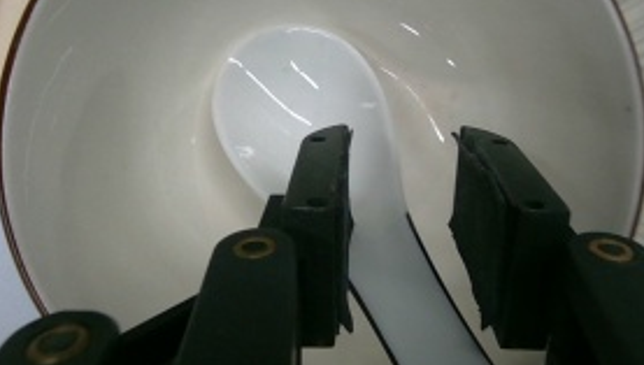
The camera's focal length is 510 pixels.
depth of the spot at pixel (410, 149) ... 6.0 in
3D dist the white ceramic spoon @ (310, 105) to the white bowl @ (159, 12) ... 1.9 in
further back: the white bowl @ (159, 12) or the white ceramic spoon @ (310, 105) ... the white ceramic spoon
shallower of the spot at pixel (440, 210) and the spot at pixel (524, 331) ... the spot at pixel (524, 331)
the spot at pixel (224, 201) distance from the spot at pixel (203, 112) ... 1.0 in
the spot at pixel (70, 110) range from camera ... 4.1 in
